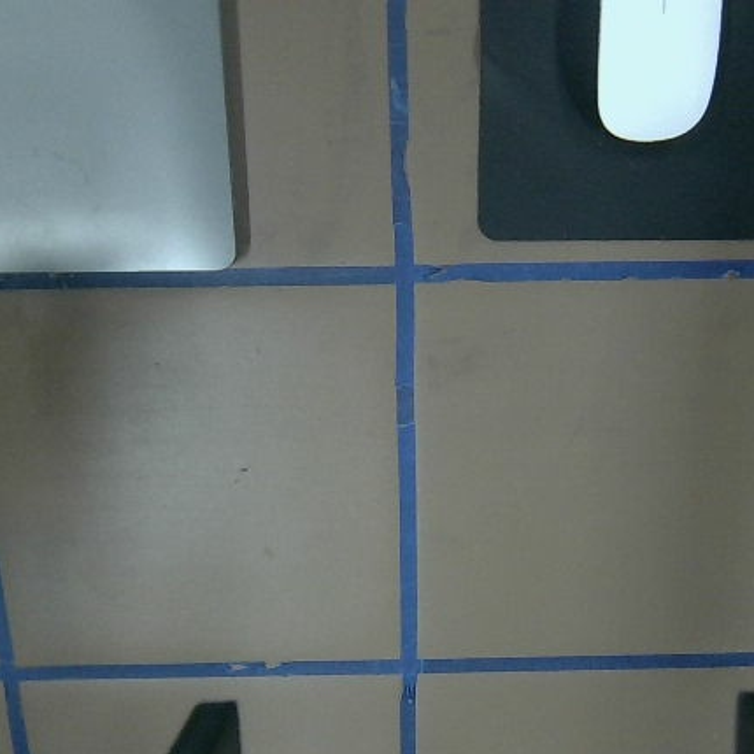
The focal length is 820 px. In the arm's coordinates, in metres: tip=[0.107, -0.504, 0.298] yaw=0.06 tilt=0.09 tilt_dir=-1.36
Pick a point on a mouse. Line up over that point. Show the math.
Mouse: at (654, 48)
Going straight down, the gripper lands at: (436, 412)
Offset right in the image: about 0.108 m
Offset up in the image: about 0.184 m
Image right, in the arm's axes = (cos(yaw), sin(yaw)) = (cos(0.06), sin(0.06)) = (0.998, 0.060)
Image up, in the arm's axes = (-sin(yaw), cos(yaw)) = (-0.060, 0.998)
Move = offset right * image right + offset up * image up = 0.108 * (0.998, 0.060) + 0.184 * (-0.060, 0.998) = (0.097, 0.190) m
Goal = tip + move = (0.107, -0.504) + (0.097, 0.190) = (0.204, -0.314) m
Length of the move = sqrt(0.097^2 + 0.190^2) = 0.213 m
Lined up before the move (within 0.02 m)? 0.213 >= 0.02, so no
